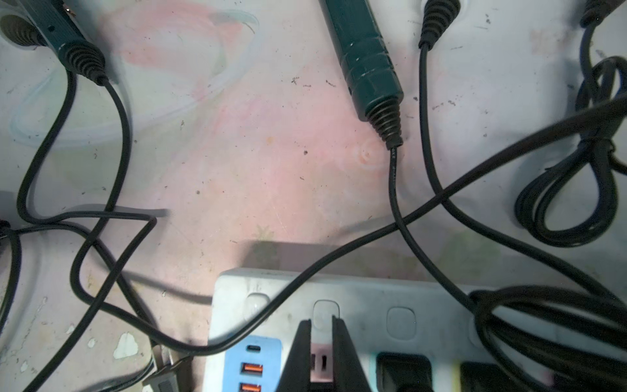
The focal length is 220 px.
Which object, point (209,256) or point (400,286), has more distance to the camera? point (209,256)
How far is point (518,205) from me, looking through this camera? 5.8 inches
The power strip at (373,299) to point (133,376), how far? 7.4 inches
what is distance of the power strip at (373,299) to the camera 5.0 inches
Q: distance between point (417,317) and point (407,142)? 4.4 inches
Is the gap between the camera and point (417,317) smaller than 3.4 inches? no
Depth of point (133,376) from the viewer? 6.5 inches
